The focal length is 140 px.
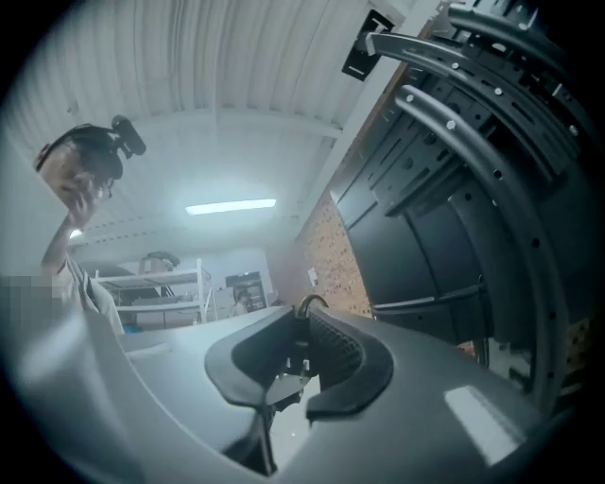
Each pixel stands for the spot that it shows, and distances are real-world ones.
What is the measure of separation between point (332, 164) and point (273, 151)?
0.741 metres

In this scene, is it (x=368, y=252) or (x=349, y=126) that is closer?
(x=368, y=252)

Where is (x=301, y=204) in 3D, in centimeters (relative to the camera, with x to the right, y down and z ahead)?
(-2.1, -63.6, 267.3)

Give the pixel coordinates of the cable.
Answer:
(305,304)

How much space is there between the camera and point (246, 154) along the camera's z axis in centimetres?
151.1

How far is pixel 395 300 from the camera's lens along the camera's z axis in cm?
36.5

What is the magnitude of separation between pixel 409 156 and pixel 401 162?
2.2cm

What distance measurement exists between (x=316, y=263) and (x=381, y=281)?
191.1 centimetres

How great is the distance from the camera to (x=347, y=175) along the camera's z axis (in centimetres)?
54.4

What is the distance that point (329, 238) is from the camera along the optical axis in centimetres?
189.0

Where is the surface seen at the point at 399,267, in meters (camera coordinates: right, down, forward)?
(0.276, 0.083, 0.356)

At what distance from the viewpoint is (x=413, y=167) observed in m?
0.219

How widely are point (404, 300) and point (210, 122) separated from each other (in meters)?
1.697

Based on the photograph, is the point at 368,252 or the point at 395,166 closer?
the point at 395,166

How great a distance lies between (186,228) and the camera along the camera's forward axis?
7.527 ft

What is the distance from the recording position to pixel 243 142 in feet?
4.473

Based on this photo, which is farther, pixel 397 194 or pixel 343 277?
pixel 343 277

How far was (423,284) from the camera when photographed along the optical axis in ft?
0.932
